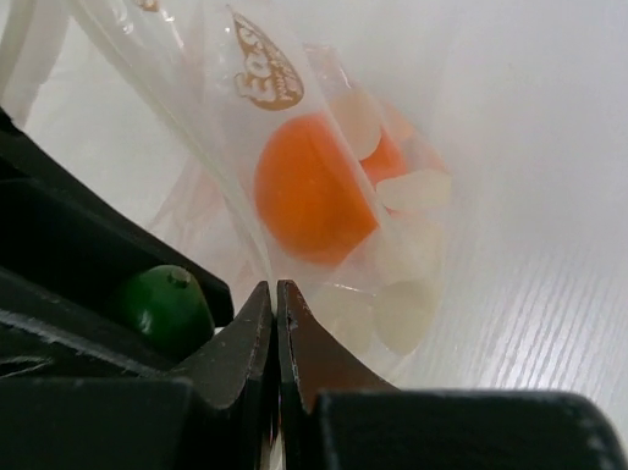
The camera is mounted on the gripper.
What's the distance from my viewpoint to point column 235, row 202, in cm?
29.8
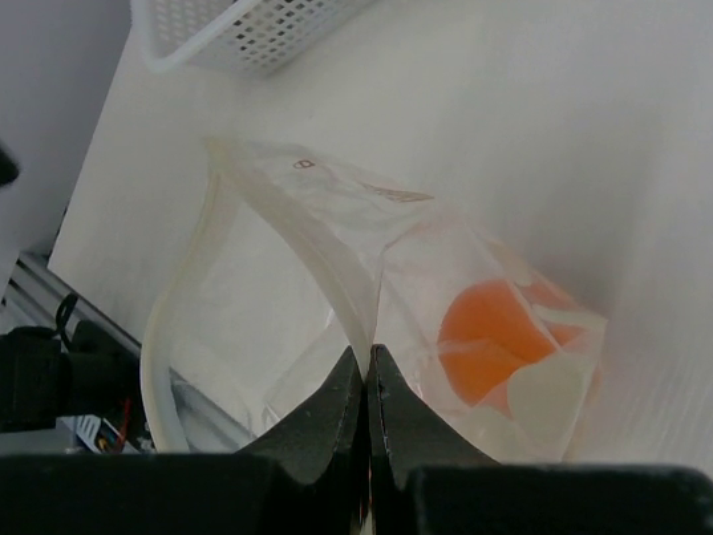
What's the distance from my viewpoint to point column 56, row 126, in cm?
71.2
